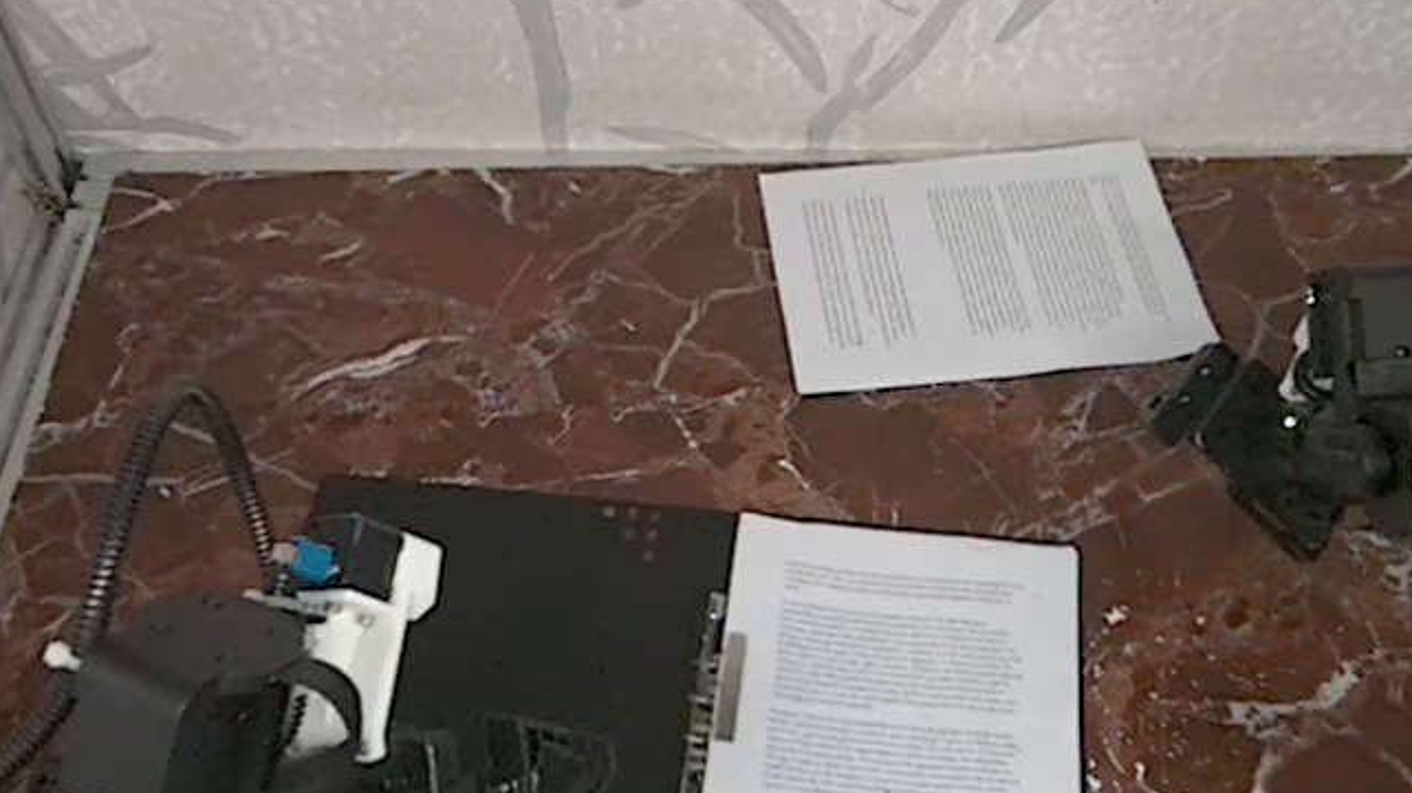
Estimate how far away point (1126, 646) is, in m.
0.986
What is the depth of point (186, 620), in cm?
54.5
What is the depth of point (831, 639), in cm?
98.1
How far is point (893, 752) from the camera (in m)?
0.934
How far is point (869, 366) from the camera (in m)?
1.124
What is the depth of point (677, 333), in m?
1.139
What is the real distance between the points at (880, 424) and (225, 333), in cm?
46.3
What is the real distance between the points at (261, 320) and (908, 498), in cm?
47.3
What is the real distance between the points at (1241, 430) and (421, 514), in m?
0.515
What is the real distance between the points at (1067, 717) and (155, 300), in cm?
69.6
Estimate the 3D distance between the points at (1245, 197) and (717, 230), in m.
0.402
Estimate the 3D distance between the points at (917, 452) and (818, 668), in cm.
17.5
